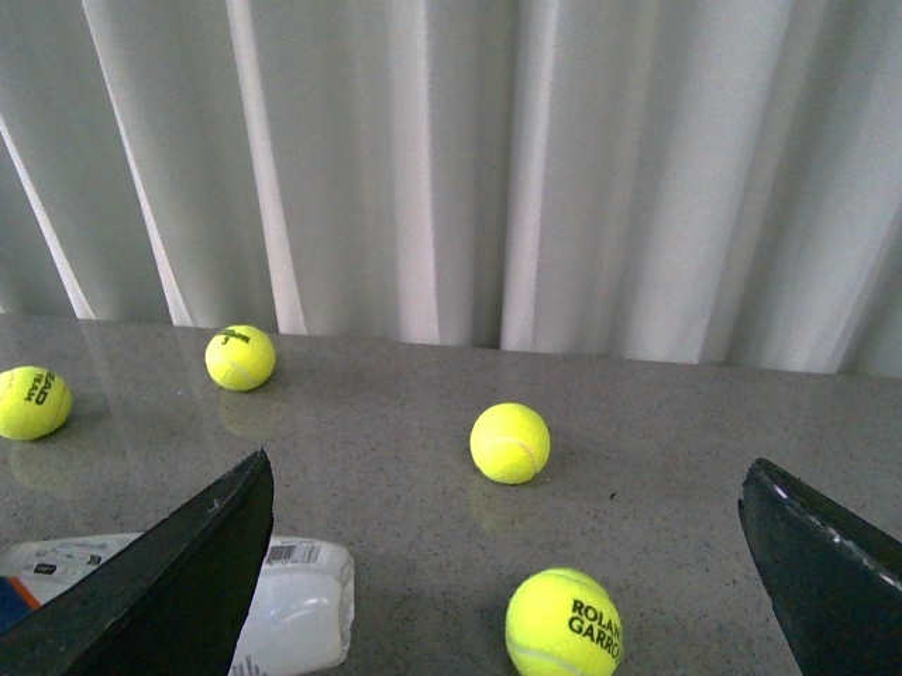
check: width of the yellow ball seen at (509, 437) < 5 cm? True or false?
false

